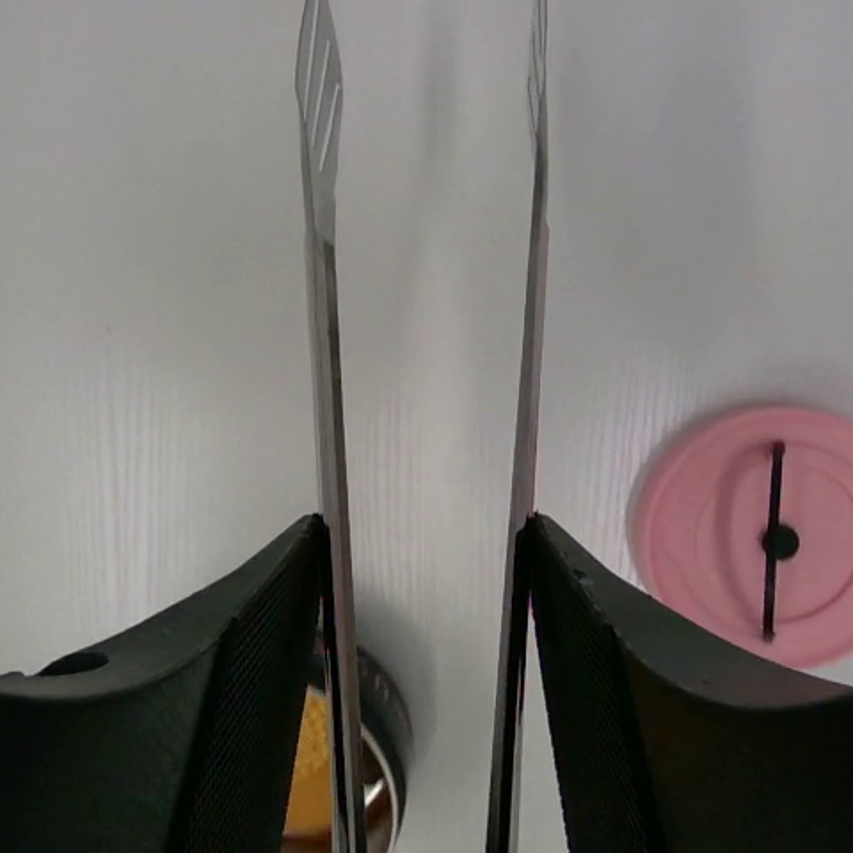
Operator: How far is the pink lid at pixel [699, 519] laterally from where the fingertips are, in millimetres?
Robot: right by 122
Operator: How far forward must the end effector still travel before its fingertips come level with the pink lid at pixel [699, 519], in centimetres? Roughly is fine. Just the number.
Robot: 9
